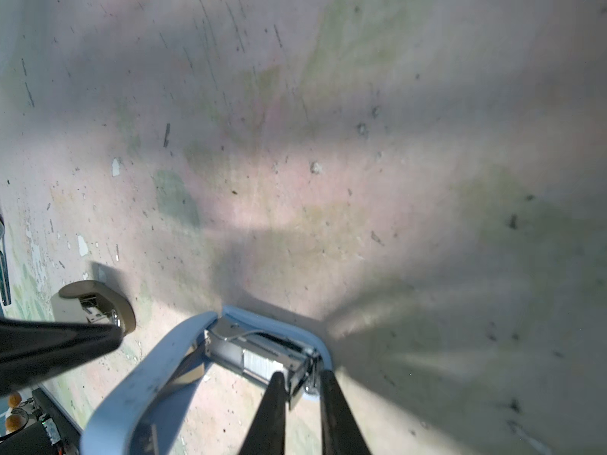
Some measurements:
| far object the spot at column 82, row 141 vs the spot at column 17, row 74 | the spot at column 17, row 74 |
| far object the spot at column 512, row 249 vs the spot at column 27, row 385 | the spot at column 27, row 385 |
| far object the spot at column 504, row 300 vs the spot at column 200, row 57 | the spot at column 200, row 57 |
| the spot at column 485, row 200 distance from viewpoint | 7.0 cm |
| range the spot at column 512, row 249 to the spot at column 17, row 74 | 36.9 cm |
